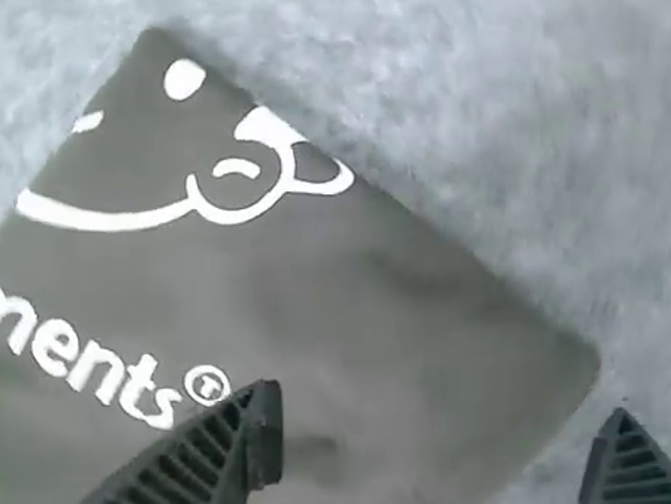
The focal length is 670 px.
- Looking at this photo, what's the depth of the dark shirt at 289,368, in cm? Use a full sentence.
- The distance between the lens and the dark shirt at 289,368 is 20.3cm.
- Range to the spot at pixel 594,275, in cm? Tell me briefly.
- The spot at pixel 594,275 sits 20.4cm from the camera.
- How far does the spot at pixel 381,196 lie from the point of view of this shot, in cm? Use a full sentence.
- From where the picture was taken, the spot at pixel 381,196 is about 20.3cm away.
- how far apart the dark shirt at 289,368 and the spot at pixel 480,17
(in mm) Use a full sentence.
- The direct distance between the dark shirt at 289,368 and the spot at pixel 480,17 works out to 118mm.
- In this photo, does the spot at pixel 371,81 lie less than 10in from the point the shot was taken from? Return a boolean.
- true
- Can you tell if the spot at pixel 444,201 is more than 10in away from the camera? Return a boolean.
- false
